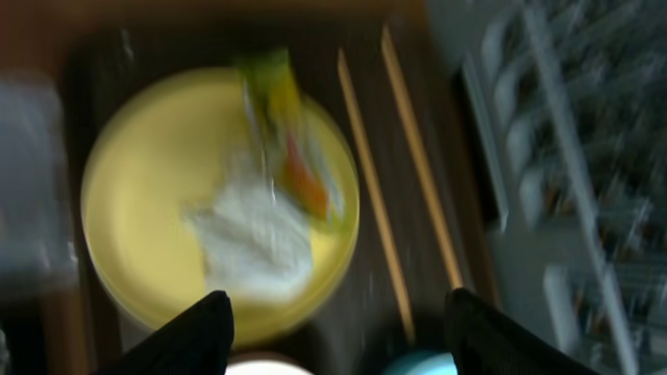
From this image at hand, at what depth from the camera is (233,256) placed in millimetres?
245

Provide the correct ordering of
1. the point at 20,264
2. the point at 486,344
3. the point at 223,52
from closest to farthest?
the point at 486,344 < the point at 20,264 < the point at 223,52

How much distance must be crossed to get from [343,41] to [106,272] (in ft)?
0.84

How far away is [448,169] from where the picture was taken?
0.994ft

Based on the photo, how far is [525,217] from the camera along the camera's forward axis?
259 millimetres

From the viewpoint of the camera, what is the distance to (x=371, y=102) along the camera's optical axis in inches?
11.73

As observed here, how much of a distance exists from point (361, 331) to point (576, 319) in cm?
15.2

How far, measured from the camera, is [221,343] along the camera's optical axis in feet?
0.30

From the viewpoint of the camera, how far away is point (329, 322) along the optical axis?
0.26 metres

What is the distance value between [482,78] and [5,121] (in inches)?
13.83

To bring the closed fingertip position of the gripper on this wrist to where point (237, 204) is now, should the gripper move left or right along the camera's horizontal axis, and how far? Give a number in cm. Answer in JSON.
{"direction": "left", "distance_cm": 7.0}

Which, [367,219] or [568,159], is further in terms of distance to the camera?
[367,219]

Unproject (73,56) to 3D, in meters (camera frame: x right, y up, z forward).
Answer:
(-0.194, 0.097, 0.247)

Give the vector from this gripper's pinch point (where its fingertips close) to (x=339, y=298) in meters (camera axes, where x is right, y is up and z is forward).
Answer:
(0.003, -0.052, 0.169)

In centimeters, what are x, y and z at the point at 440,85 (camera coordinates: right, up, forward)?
(9.7, 9.5, 31.3)

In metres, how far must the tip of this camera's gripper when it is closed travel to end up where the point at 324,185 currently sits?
0.16

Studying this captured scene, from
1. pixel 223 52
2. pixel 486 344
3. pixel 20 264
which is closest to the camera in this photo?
pixel 486 344

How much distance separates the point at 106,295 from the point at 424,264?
237 millimetres

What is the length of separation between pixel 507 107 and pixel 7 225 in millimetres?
361

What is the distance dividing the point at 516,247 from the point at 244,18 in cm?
29.4

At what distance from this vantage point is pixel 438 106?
310mm

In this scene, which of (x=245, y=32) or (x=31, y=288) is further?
(x=245, y=32)

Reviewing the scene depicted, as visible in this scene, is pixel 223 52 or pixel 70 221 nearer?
pixel 70 221

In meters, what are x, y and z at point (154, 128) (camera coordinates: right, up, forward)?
(-0.129, 0.042, 0.240)

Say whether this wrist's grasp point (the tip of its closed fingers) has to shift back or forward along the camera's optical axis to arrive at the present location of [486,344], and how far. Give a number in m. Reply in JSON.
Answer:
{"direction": "back", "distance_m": 0.027}

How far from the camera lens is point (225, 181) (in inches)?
10.03

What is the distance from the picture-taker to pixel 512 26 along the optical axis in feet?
0.82
